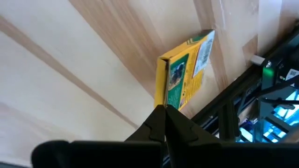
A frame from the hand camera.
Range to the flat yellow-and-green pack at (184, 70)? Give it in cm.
It's about 13.3 cm away.
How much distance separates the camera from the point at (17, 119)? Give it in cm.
I'd say 12.6 cm.
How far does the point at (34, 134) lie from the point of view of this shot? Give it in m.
Approximately 0.140 m.
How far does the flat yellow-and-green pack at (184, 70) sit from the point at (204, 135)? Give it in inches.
approx 3.1 in
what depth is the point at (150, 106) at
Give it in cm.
Around 19.3 cm.
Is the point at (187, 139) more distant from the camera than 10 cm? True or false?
False
